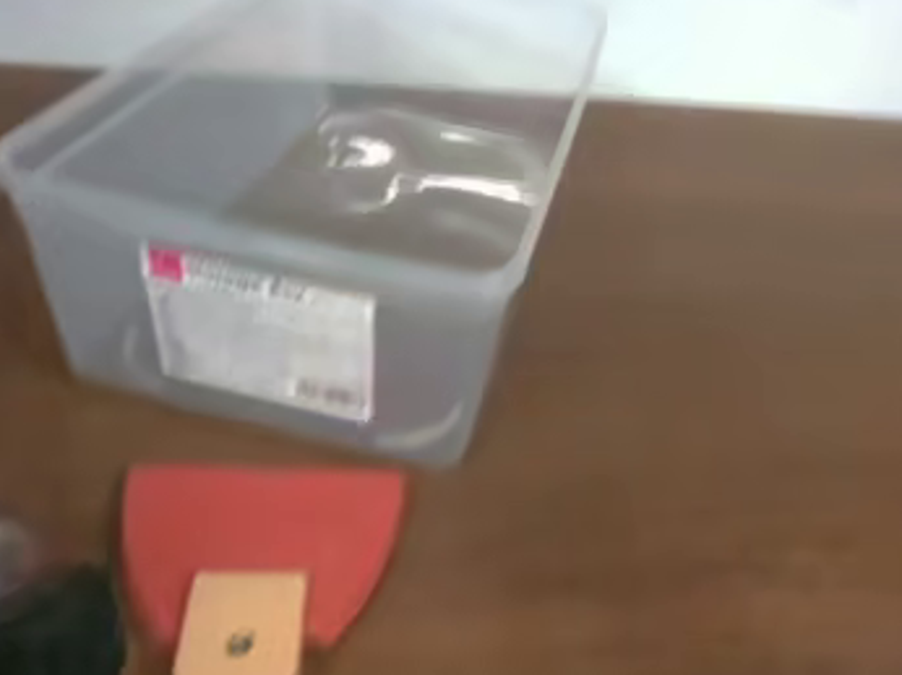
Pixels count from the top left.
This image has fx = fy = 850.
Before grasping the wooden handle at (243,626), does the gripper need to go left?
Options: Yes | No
Yes
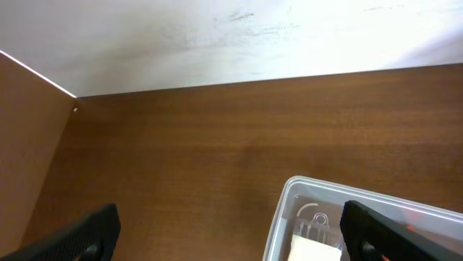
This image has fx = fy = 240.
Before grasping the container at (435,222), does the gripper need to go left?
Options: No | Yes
No
